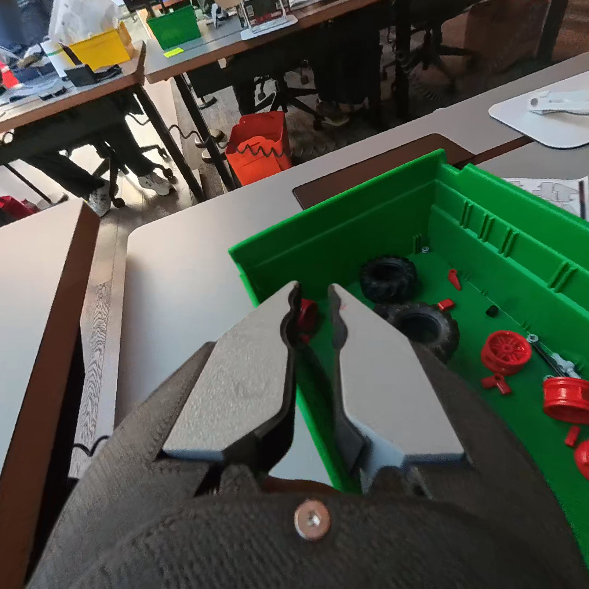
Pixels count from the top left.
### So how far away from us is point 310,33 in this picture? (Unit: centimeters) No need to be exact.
About 136 cm.

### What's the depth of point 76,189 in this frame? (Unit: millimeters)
About 2017 mm.

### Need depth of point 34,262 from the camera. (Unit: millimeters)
About 372 mm.

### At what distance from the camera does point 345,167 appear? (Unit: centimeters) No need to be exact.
About 48 cm.

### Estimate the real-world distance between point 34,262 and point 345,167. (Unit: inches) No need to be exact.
About 17 in.

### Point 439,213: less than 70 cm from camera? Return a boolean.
True

